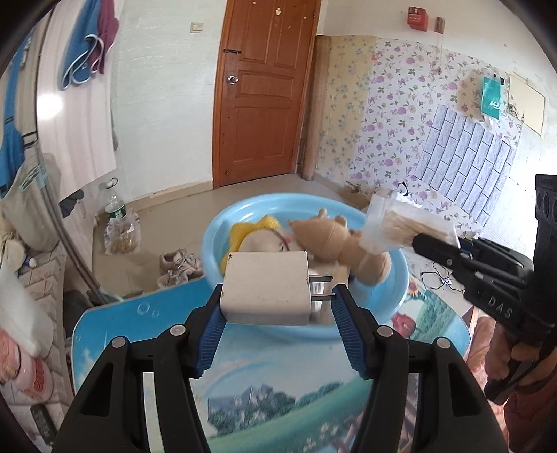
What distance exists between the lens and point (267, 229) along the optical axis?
239 millimetres

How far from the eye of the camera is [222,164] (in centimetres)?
160.1

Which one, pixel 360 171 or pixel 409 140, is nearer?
pixel 409 140

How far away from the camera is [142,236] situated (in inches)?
44.06

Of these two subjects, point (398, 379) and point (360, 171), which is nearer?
point (398, 379)

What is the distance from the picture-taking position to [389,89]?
46.04 inches

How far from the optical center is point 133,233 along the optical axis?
1.038 metres

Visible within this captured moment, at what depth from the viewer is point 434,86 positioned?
88.8 cm

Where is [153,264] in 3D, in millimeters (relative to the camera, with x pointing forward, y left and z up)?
(974, 661, -163)

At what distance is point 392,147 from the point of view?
1.355 meters

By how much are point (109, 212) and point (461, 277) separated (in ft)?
5.096

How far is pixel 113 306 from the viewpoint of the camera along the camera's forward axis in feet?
0.759

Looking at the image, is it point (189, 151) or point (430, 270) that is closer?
point (430, 270)

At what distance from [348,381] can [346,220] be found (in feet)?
0.783

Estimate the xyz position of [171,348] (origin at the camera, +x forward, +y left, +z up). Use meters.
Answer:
(0.062, 0.039, -0.041)

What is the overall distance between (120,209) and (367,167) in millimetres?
1846

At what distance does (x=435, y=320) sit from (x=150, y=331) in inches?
17.01

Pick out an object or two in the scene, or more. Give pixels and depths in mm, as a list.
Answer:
- light blue basin (393, 289): 209 mm
- small table (279, 383): 194 mm
- white plug adapter (266, 288): 103 mm
- tan stuffed toy (345, 244): 216 mm
